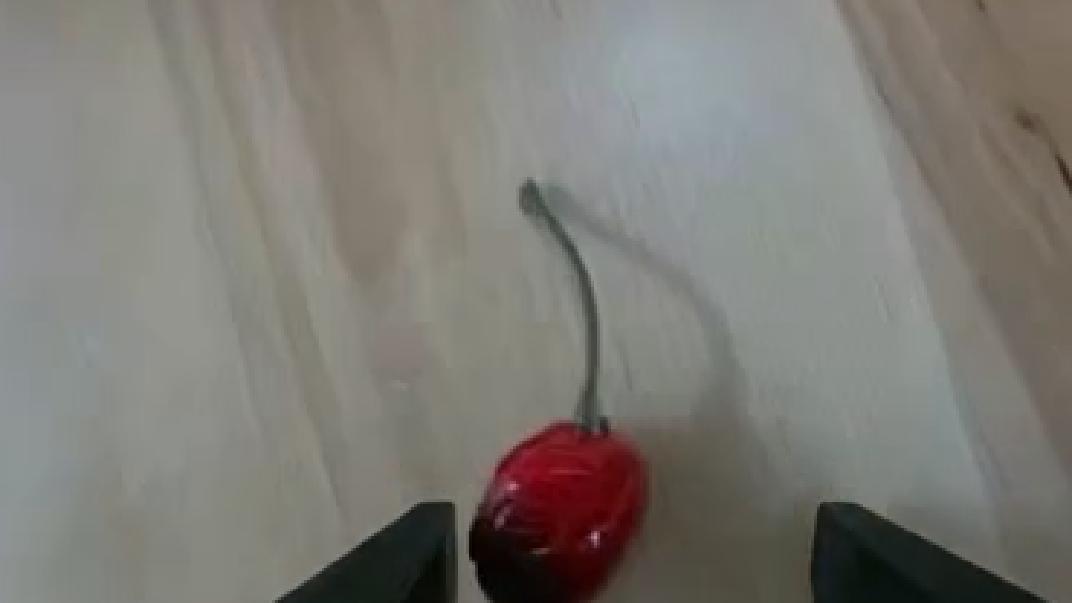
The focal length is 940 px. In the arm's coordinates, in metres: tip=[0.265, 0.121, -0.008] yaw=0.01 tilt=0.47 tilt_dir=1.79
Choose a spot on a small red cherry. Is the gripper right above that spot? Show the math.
Small red cherry: pixel (560, 523)
Spot straight below the gripper: (656, 548)
Error right in the picture ≈ -0.010 m
Error up in the picture ≈ 0.003 m
Picture right, in the arm's axes = (cos(yaw), sin(yaw)) = (cos(0.01), sin(0.01)) = (1.000, 0.010)
Picture up, in the arm's axes = (-sin(yaw), cos(yaw)) = (-0.010, 1.000)
Move = error right × picture right + error up × picture up = -0.010 × (1.000, 0.010) + 0.003 × (-0.010, 1.000) = (-0.010, 0.003) m
Goal = tip + move = (0.265, 0.121) + (-0.010, 0.003) = (0.255, 0.124) m
Distance to move = √((-0.010)² + 0.003²) = 0.010 m
Lined up (within 0.02 m)? 0.010 < 0.02, so yes
